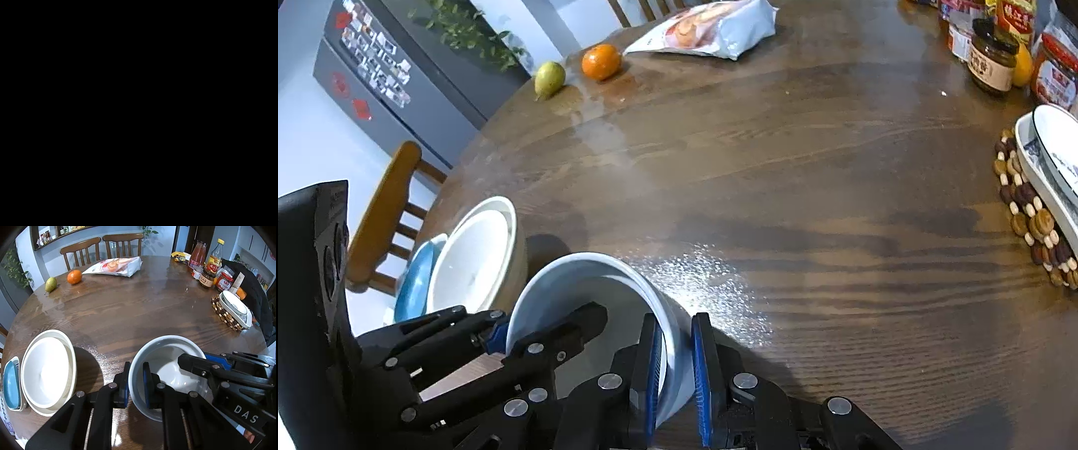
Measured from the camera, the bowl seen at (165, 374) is 5 in away.
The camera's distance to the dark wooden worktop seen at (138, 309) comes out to 9 in.
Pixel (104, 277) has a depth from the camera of 13 in.
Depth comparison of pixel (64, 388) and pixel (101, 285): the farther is pixel (101, 285).
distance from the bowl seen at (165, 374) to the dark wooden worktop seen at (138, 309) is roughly 6 in
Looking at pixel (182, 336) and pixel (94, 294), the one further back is pixel (94, 294).
